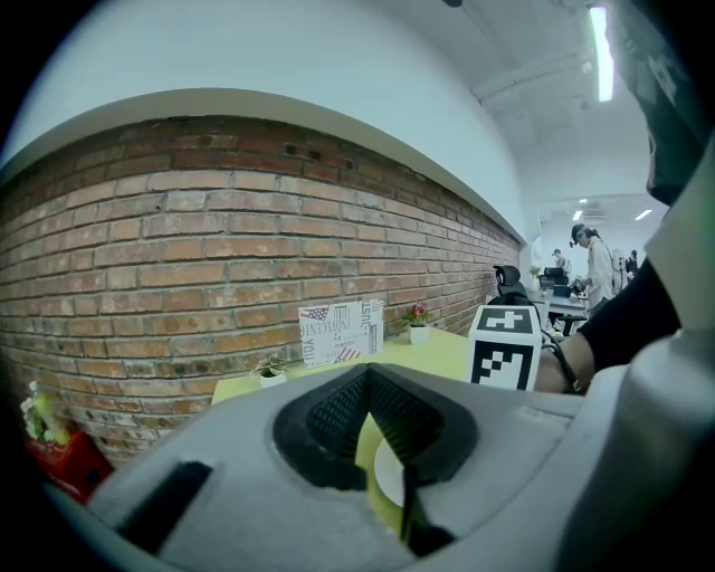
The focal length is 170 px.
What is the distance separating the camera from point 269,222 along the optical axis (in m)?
0.388

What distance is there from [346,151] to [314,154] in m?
0.121

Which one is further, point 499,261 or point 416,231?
point 499,261

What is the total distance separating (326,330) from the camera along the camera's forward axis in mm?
444

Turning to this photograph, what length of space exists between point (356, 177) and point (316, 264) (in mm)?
327

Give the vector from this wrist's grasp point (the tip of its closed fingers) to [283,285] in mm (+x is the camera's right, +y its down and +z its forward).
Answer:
(-214, -50, 308)

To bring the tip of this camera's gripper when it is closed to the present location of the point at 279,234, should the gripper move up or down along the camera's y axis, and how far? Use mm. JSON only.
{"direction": "up", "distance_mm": 184}

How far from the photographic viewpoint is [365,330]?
50.0 centimetres

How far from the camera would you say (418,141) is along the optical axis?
46.6cm

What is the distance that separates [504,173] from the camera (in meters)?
1.151

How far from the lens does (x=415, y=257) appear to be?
680 millimetres

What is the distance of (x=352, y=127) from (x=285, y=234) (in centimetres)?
35.8

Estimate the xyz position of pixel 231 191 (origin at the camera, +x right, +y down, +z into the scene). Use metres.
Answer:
(-0.323, -0.231, 0.327)

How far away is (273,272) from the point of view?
402mm

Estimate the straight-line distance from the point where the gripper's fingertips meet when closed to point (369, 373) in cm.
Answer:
1.2

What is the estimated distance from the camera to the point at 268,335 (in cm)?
40.2

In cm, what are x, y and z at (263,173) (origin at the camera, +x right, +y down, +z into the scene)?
(-26.1, -29.3, 36.2)

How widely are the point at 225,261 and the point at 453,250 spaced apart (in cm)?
98.3

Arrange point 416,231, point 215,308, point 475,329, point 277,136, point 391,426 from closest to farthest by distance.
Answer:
point 391,426 < point 475,329 < point 215,308 < point 277,136 < point 416,231

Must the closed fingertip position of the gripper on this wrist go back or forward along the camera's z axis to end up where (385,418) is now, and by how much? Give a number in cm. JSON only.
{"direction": "back", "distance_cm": 2.5}

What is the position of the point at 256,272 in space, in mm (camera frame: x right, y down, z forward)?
(-262, -30, 380)

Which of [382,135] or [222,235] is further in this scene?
[382,135]

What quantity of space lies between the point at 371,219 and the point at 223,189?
1.458 feet

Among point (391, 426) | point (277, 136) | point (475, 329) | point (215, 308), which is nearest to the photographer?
point (391, 426)

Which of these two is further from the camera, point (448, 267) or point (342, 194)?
point (448, 267)

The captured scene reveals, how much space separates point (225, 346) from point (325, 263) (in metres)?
0.352

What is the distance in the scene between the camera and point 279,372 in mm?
323
